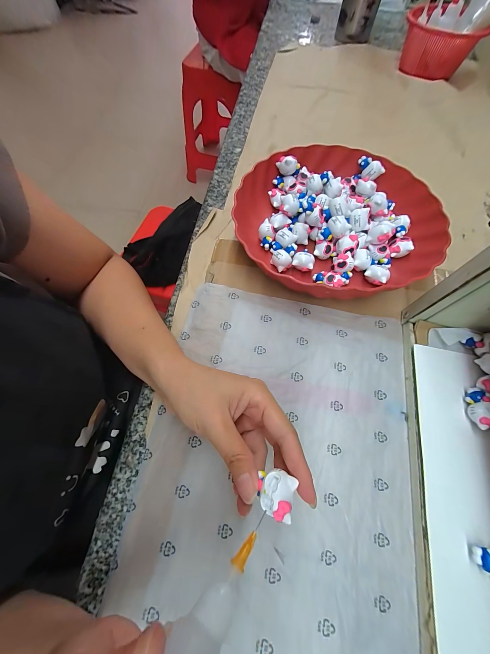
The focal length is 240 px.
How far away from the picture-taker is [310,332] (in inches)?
10.27

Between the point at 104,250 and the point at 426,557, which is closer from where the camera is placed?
the point at 426,557

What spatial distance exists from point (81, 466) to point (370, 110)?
2.338 ft

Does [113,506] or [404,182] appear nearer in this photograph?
[113,506]

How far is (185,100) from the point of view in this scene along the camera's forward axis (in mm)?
1282

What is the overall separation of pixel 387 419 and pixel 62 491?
300 millimetres

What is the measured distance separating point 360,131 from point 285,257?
41.4 cm

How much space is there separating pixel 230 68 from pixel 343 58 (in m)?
0.720

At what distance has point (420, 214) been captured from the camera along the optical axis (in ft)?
1.006

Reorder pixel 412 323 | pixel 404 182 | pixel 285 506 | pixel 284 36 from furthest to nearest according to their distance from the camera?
pixel 284 36, pixel 404 182, pixel 412 323, pixel 285 506

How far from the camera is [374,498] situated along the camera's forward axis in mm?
205

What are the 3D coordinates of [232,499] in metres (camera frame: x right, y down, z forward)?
(-0.011, 0.144, 0.201)

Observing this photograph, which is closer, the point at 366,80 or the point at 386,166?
the point at 386,166

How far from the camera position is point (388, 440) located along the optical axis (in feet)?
0.733

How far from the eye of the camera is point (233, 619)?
6.84 inches

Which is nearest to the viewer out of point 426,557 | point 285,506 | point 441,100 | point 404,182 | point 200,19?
point 285,506

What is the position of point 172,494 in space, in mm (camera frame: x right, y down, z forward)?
(-61, 140, 202)

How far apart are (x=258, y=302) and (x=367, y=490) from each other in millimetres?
203

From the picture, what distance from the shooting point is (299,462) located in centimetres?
15.5

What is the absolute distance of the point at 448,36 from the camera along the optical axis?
43.9cm

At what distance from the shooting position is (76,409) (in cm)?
20.5

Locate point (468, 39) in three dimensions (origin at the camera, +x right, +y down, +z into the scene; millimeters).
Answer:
(408, -523, 439)

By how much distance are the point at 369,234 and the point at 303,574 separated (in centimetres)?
33.5
